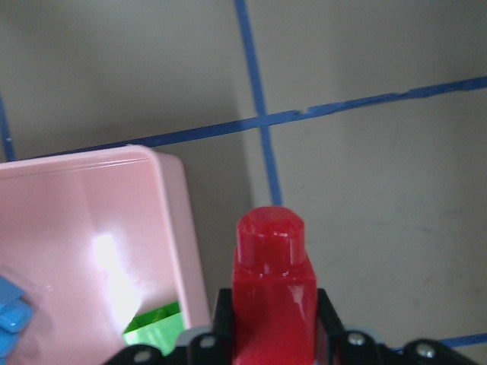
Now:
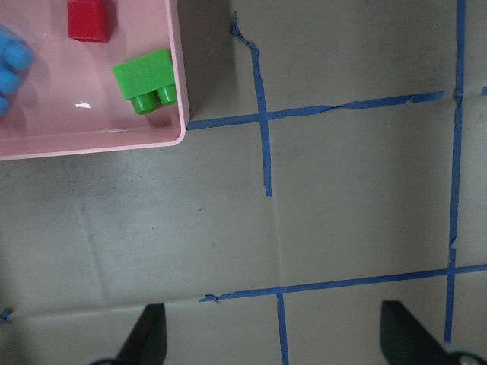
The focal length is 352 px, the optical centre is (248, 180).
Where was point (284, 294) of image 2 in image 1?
out of view
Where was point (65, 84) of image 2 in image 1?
[70, 333]
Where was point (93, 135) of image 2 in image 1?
out of view
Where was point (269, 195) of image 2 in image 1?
out of view
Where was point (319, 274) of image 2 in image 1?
out of view
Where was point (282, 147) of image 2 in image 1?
out of view
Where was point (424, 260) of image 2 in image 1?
out of view
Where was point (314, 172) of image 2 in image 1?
out of view
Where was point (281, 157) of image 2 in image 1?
out of view
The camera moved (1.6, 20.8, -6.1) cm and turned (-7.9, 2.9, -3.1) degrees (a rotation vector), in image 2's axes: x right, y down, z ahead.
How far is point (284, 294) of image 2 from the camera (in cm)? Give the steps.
Match in image 1: out of view, so can't triangulate
Estimated depth ~ 49.4 cm
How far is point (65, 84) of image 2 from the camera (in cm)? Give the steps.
Match in image 1: (70, 333)
Lens distortion: small
With the camera's turn undone = (70, 333) rotated by (7.9, -2.9, 3.1) degrees = (49, 272)
Parallax in y = 272 - 84 = 188 px
Pixels from centre = 272 - 180 = 92 px
Depth = (focal length * move down - pixels from centre * move ahead) / parallax = (352 * 20.8 - 92 * (-6.1)) / 188 = (7321.6 - (-561.2)) / 188 = 7882.8 / 188 = 41.9 cm
